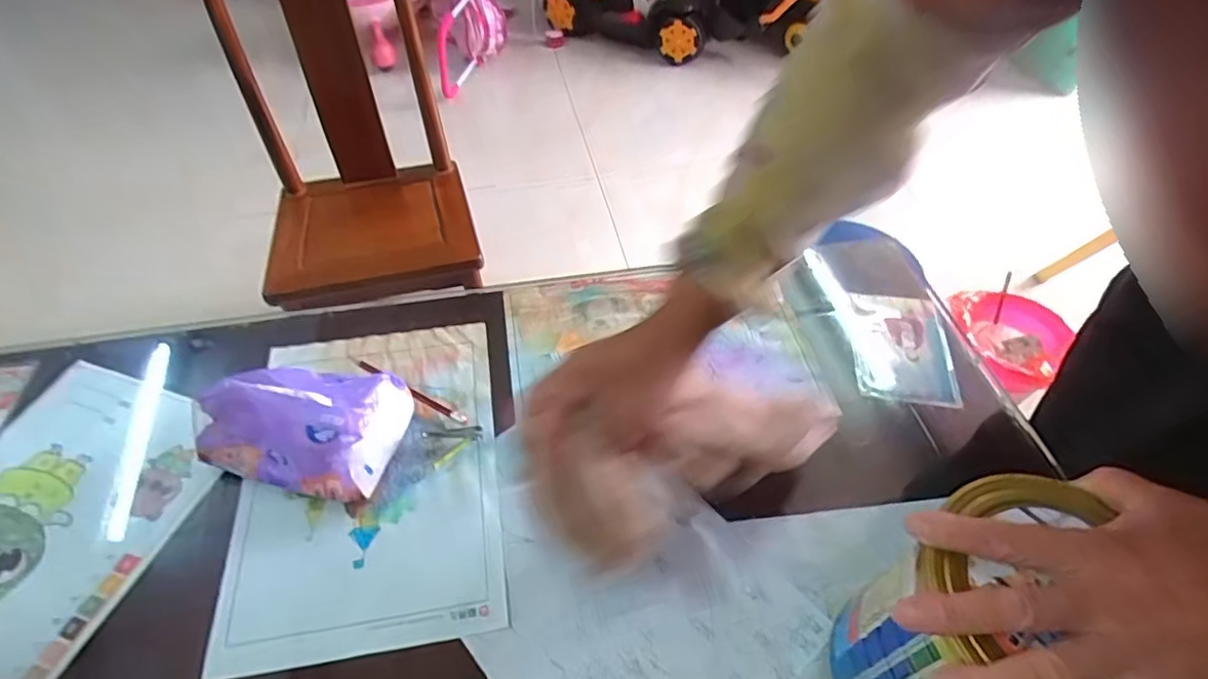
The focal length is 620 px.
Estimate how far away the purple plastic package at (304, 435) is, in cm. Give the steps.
Endpoints: (198, 401), (413, 415)
Actual size ≈ 17.9 cm
Apparent size = sqrt((413 - 198)^2 + (415 - 401)^2) = 215 px
Distance from the camera = focal length * actual size / apparent size = 620 * 17.9 / 215 = 51.6 cm
